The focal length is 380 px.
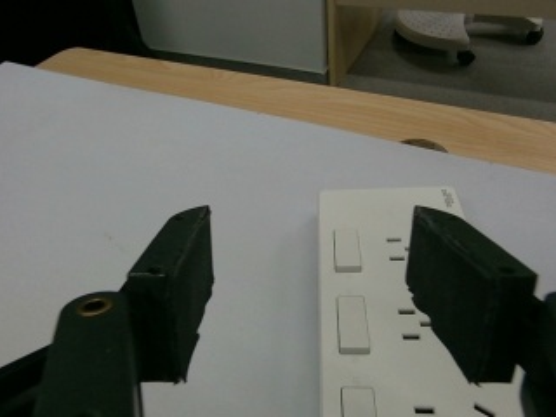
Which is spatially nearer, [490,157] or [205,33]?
[490,157]

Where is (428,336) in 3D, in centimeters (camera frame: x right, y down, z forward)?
(6.9, 5.9, 17.3)

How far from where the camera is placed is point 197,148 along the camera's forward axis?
332mm

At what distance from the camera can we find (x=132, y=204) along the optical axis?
0.291 metres

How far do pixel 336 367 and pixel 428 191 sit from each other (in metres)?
0.124

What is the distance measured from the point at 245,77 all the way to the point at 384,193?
28.1 centimetres

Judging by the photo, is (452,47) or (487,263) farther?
(452,47)

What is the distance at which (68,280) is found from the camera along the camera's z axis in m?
0.247

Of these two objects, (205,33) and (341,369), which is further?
(205,33)

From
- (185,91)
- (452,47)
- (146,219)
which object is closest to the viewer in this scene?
(146,219)

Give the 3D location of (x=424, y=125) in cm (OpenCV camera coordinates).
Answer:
(13.7, -7.7, 35.2)

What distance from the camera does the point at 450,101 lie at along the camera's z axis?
4.621 ft

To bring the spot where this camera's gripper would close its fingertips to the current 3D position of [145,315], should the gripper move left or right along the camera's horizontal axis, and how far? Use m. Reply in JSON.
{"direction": "left", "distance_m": 0.033}

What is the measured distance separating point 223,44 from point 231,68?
10.6 centimetres

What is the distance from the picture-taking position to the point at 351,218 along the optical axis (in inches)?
8.93

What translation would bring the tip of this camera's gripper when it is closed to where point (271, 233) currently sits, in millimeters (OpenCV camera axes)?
(-13, 11, 144)

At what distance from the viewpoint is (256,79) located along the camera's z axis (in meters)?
0.445

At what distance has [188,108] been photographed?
0.379 m

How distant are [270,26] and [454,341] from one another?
1.548 m

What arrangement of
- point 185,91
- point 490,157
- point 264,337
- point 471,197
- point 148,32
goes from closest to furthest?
point 264,337 → point 471,197 → point 490,157 → point 185,91 → point 148,32

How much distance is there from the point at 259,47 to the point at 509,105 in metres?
0.971

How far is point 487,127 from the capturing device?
34.0 centimetres

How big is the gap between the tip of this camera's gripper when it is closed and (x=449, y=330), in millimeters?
46

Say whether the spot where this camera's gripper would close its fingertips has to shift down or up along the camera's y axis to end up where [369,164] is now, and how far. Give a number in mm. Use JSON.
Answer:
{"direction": "up", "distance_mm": 41}

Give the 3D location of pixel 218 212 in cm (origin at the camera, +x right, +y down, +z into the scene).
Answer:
(-4.4, 0.3, 27.5)

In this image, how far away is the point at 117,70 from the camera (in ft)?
1.653

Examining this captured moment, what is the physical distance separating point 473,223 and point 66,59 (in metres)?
0.576
